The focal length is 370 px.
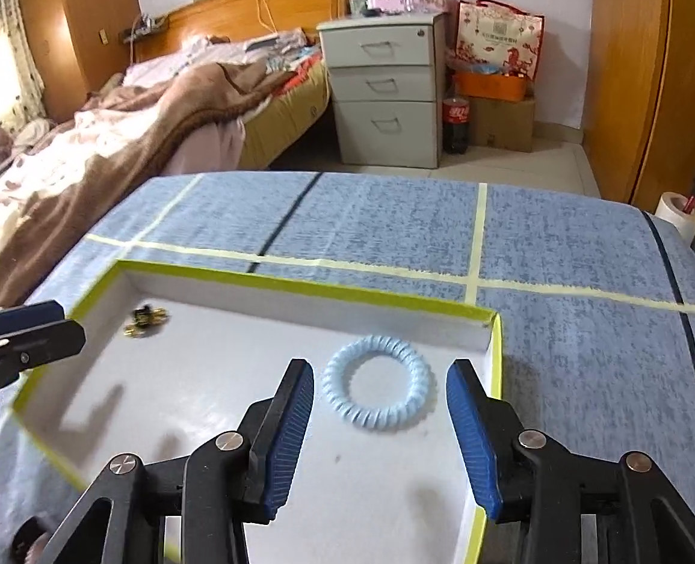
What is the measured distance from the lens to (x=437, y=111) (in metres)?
1.184

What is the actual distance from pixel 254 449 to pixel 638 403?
0.189 meters

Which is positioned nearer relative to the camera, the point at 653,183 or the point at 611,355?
the point at 611,355

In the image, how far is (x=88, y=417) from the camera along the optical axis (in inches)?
7.45

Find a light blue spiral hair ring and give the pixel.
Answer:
[378,391]

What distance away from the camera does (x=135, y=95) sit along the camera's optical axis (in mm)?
1355

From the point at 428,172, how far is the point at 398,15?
0.613 meters

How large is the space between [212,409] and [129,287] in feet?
0.484

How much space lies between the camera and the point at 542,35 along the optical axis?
1029 millimetres

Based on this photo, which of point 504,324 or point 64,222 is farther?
point 64,222

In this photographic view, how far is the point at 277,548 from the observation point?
0.131 meters

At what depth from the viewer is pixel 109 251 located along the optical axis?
12.86 inches

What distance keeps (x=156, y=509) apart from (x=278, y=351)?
14.5 cm

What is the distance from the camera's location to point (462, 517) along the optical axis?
130 mm

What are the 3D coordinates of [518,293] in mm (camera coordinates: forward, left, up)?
(214, -106, -7)

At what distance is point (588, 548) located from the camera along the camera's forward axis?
4.08 inches

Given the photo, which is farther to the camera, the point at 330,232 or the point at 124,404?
the point at 330,232

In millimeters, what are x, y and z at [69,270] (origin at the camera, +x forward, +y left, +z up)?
(314, 298, 11)
